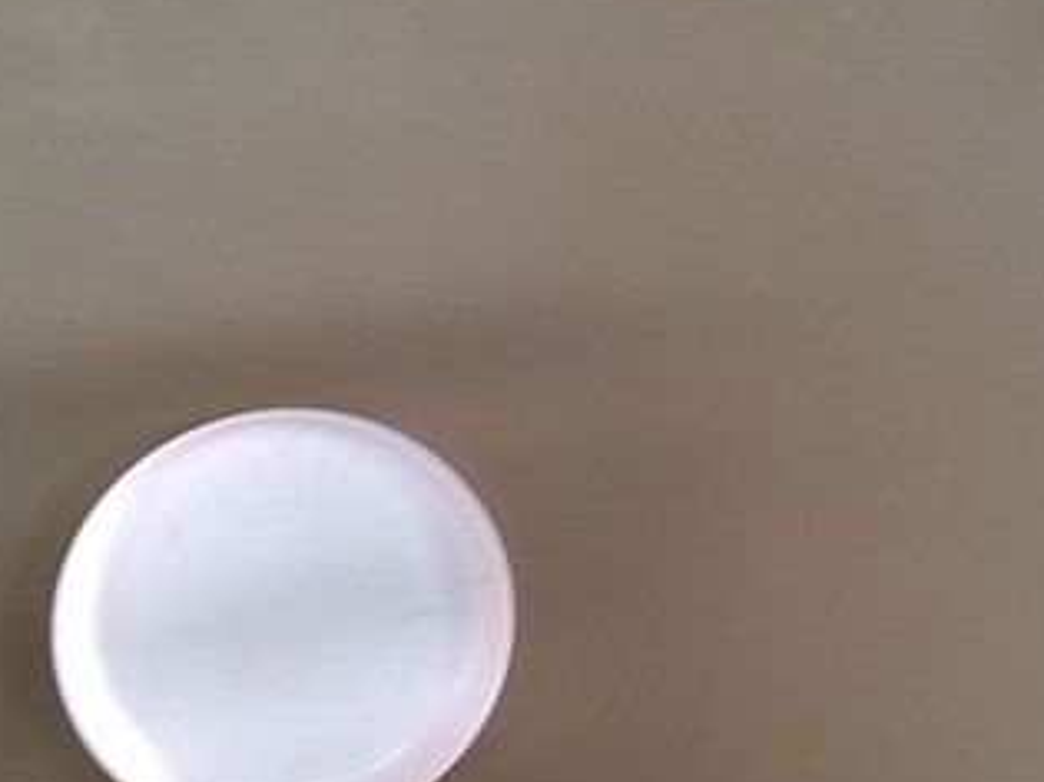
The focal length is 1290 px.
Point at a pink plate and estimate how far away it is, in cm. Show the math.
Pixel: (283, 621)
Opposite edges: (51, 624), (515, 624)
Size in the image = 515 - 51 = 464 px
True size: about 18.8 cm
Depth = focal length * true size / size in the image = 1290 * 18.8 / 464 = 52.3 cm
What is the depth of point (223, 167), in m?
0.487
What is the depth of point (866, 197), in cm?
54.0
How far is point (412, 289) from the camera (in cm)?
51.3
